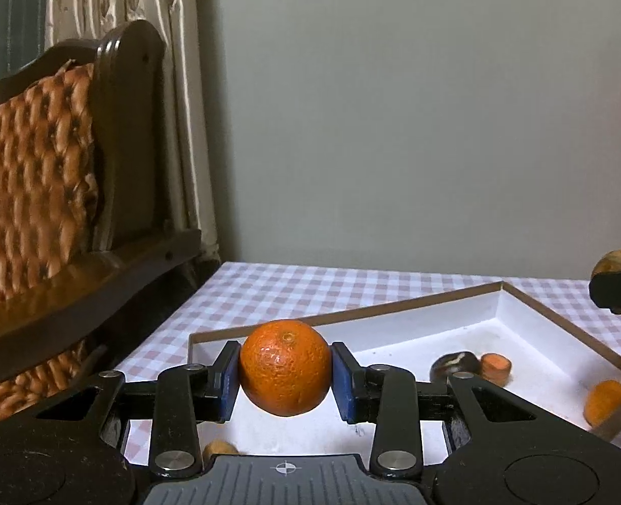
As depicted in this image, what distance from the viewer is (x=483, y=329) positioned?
370 millimetres

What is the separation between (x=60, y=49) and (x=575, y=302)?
898mm

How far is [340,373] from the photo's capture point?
0.120 m

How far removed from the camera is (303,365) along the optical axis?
0.126 m

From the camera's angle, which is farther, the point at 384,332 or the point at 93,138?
the point at 93,138

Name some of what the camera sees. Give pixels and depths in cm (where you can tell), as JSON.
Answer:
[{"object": "shallow white box", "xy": [535, 310], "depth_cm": 33.1}, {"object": "dark fruit", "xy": [454, 364]}, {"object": "pink-checked cloth", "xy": [337, 287], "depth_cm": 49.6}, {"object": "small orange fruit", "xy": [607, 401]}]

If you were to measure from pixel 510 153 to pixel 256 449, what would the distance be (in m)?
0.495

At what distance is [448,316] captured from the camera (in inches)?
14.45

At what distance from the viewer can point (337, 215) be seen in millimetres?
583

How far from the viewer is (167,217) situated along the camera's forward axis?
57.4 cm

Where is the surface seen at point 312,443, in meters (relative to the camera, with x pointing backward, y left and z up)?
(-0.241, -0.003, -0.134)

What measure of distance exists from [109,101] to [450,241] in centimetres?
52.8

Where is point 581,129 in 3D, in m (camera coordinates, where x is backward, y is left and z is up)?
(-0.434, -0.406, 0.183)

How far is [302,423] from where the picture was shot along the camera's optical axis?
0.864 feet

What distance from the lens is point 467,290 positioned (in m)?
0.371

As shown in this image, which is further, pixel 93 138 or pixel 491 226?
pixel 491 226

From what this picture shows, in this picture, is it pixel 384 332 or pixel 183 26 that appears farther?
pixel 183 26

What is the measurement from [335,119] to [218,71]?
0.211 metres
